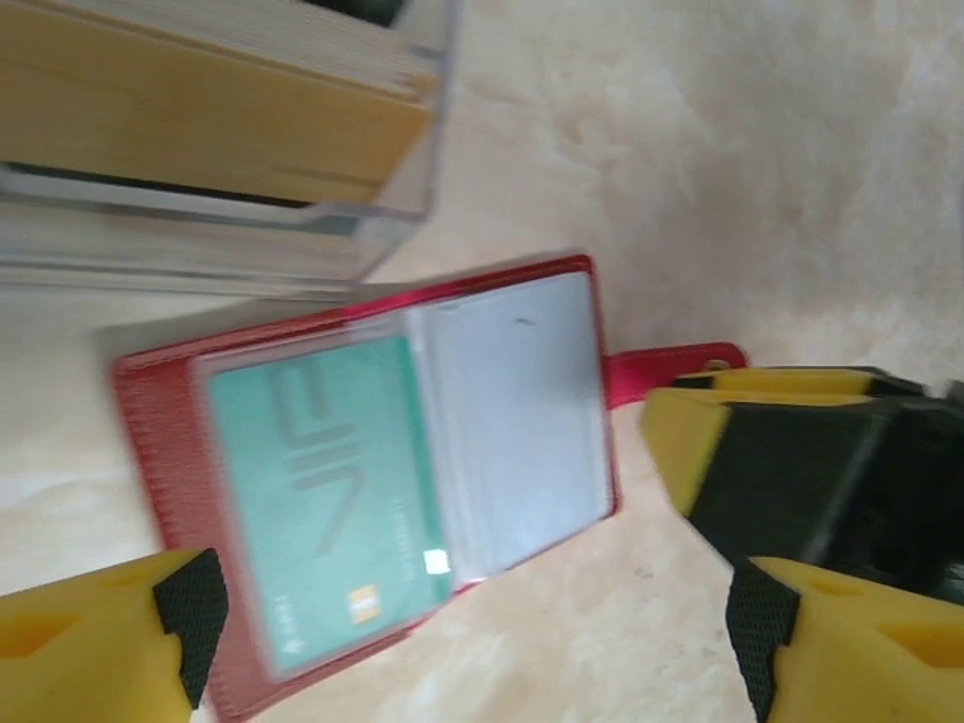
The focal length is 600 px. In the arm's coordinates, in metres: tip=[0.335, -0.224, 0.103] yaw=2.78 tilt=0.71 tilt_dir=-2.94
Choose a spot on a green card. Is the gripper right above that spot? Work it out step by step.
Green card: at (335, 490)
Where the gripper would land: (302, 470)
Error right in the picture ≈ 0.009 m
Error up in the picture ≈ -0.007 m
Picture right, in the arm's axes = (cos(yaw), sin(yaw)) = (cos(2.78), sin(2.78)) = (-0.935, 0.354)
Picture up, in the arm's axes = (-sin(yaw), cos(yaw)) = (-0.354, -0.935)
Move = error right × picture right + error up × picture up = 0.009 × (-0.935, 0.354) + (-0.007) × (-0.354, -0.935) = (-0.006, 0.010) m
Goal = tip + move = (0.335, -0.224) + (-0.006, 0.010) = (0.329, -0.214) m
Distance to move = √((-0.006)² + 0.010²) = 0.012 m
Lined up (within 0.02 m)? 0.012 < 0.02, so yes
